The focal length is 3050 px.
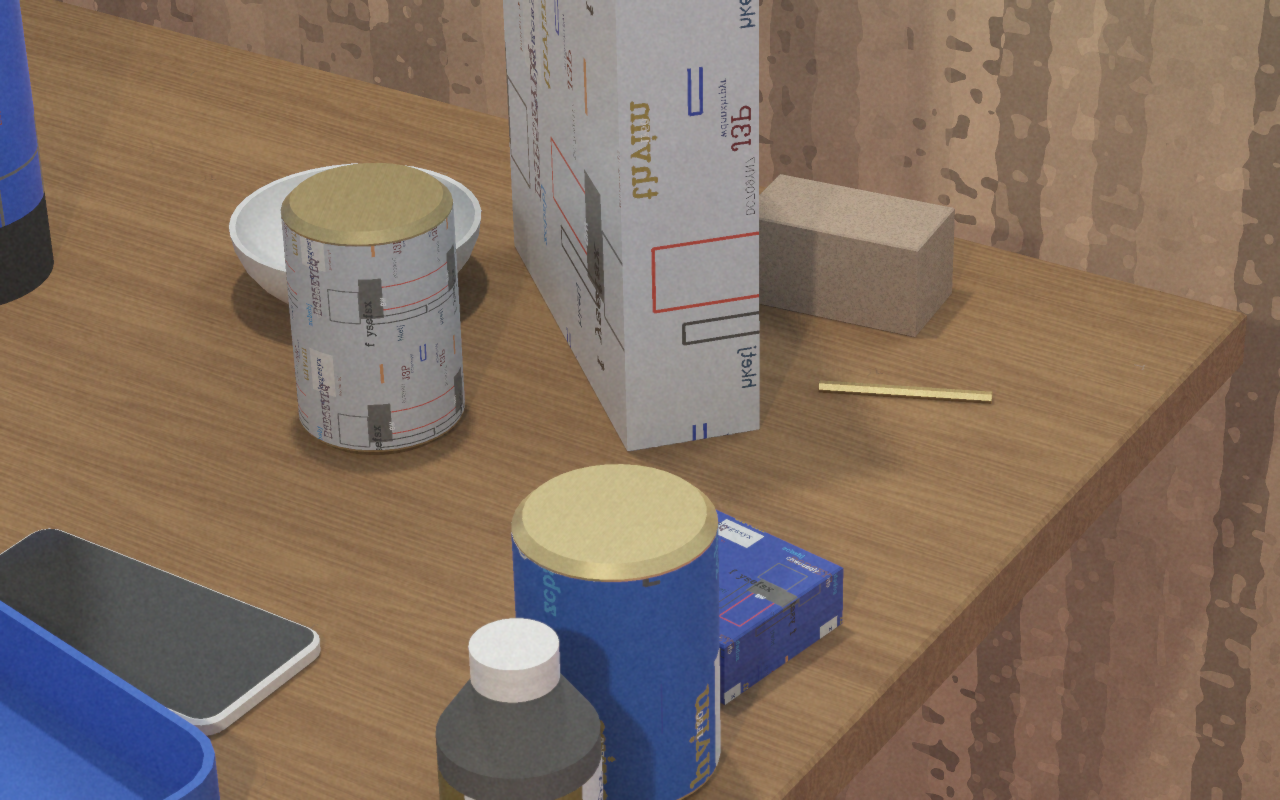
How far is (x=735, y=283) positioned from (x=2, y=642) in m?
0.346

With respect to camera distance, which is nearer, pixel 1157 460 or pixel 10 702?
pixel 10 702

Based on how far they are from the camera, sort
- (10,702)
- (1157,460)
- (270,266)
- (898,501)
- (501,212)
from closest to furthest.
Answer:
1. (10,702)
2. (898,501)
3. (270,266)
4. (501,212)
5. (1157,460)

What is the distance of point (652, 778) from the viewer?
1.105 m

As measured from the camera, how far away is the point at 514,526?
1087mm

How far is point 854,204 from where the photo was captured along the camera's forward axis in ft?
4.707

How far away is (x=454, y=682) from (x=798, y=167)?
62.3 centimetres

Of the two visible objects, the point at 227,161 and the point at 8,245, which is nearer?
the point at 8,245

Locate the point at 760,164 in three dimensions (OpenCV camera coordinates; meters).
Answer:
(0.069, -0.135, 1.753)

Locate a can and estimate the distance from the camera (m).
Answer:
(374, 307), 1.296 m

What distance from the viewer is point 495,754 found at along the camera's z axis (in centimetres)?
100.8

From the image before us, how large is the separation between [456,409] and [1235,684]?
58.8 cm

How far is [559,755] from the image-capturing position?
1.011 m

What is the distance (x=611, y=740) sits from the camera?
1094 mm

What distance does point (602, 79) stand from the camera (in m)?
1.270

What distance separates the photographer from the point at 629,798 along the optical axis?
3.631ft

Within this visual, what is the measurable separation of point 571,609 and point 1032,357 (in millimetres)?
400

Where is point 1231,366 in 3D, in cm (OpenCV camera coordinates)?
(27.8, -1.6, 143.4)

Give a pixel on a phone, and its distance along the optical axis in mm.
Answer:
[155,627], 1212 mm
